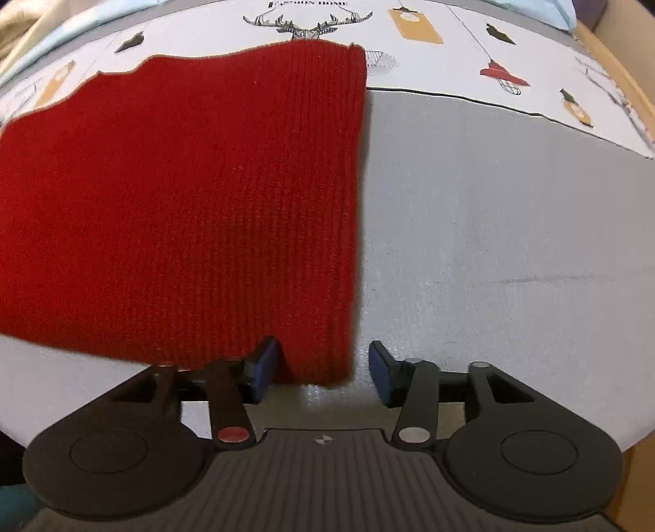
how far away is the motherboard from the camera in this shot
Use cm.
No motherboard in view.
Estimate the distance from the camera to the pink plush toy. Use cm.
Not in view.
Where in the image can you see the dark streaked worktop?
Not found.
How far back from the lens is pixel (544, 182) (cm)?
22.9 centimetres.
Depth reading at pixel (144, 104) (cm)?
22.4 centimetres.
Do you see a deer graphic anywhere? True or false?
True.
